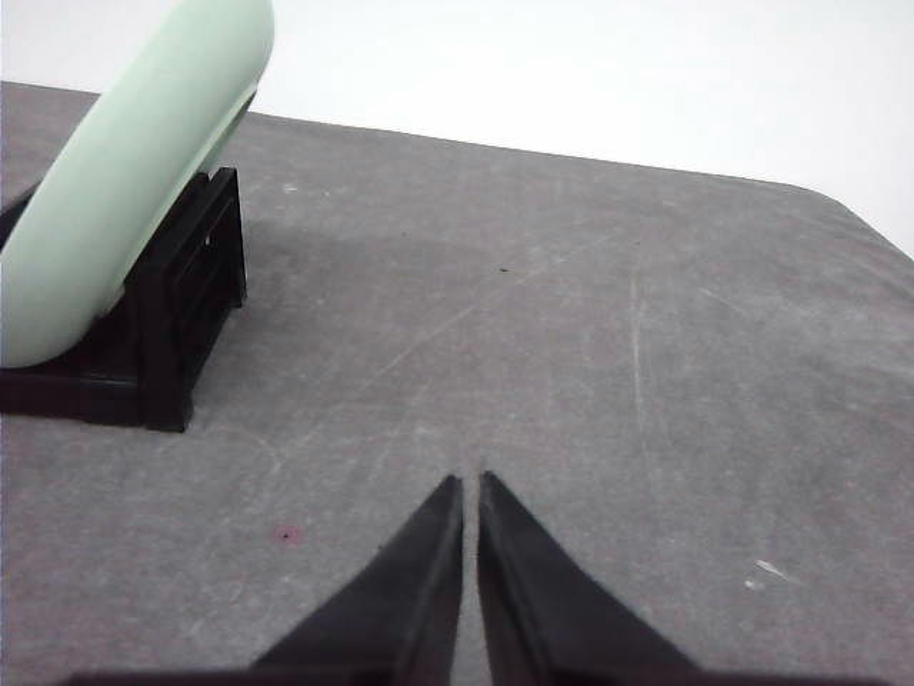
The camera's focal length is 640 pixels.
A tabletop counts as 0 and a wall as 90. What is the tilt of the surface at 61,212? 90 degrees.
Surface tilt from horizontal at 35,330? 57 degrees.
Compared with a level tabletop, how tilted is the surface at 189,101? 88 degrees.
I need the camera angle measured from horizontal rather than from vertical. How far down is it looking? 34 degrees.
